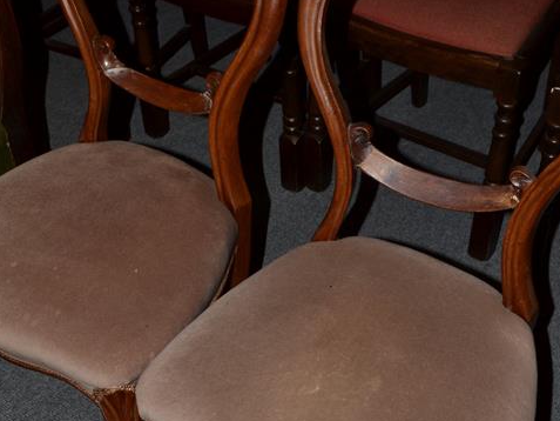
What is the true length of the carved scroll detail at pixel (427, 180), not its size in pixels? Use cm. 22 cm.
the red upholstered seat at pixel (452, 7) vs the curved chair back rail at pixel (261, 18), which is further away The red upholstered seat.
